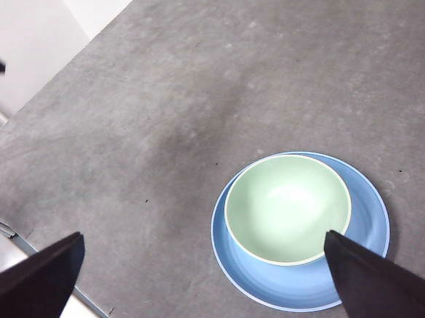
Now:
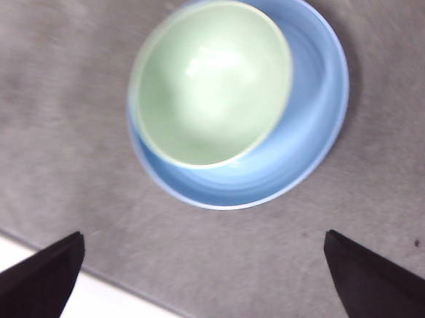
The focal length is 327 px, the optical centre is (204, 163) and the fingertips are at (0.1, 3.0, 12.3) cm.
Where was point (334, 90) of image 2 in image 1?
[377, 242]
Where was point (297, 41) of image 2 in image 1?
[353, 201]
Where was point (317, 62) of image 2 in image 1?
[366, 220]
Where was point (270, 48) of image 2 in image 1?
[336, 199]
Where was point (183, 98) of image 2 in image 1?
[257, 212]
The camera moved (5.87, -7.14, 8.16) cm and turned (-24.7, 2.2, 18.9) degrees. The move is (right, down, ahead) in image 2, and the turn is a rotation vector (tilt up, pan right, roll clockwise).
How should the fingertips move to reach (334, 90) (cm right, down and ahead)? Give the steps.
In image 1: (377, 242)
Lens distortion: small
Corrected for the turn = (377, 242) rotated by (24.7, -2.2, -18.9) degrees = (358, 42)
Shift in y = 42 - 90 = -48 px
Pixels from centre = 42 - 163 = -121 px
Depth = (focal length * move down - pixels from centre * move ahead) / shift = (327 * (-7.14) - (-121) * 8.16) / (-48) = (-2334.78 - (-987.36)) / (-48) = -1347.42 / (-48) = 28.1 cm
Right of the camera = (x - centre x) * depth / focal length = (334 - 204) * 28.1 / 327 = 11.2 cm
Down from the camera = (y - centre y) * depth / focal length = (90 - 163) * 28.1 / 327 = -6.3 cm
From the fingertips = (right, down, depth) - fingertips = (11.2, -6.3, 28.1) - (0.1, 3.0, 12.3) = (11.1, -9.3, 15.8) cm
Between the fingers? no
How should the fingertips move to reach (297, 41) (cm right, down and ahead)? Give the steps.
In image 1: (353, 201)
Lens distortion: small
Corrected for the turn = (353, 201) rotated by (24.7, -2.2, -18.9) degrees = (329, 6)
Shift in y = 6 - 41 = -35 px
Pixels from centre = 6 - 163 = -157 px
Depth = (focal length * move down - pixels from centre * move ahead) / shift = (327 * (-7.14) - (-157) * 8.16) / (-35) = (-2334.78 - (-1281.12)) / (-35) = -1053.66 / (-35) = 30.1 cm
Right of the camera = (x - centre x) * depth / focal length = (297 - 204) * 30.1 / 327 = 8.6 cm
Down from the camera = (y - centre y) * depth / focal length = (41 - 163) * 30.1 / 327 = -11.2 cm
From the fingertips = (right, down, depth) - fingertips = (8.6, -11.2, 30.1) - (0.1, 3.0, 12.3) = (8.5, -14.2, 17.8) cm
Between the fingers? no
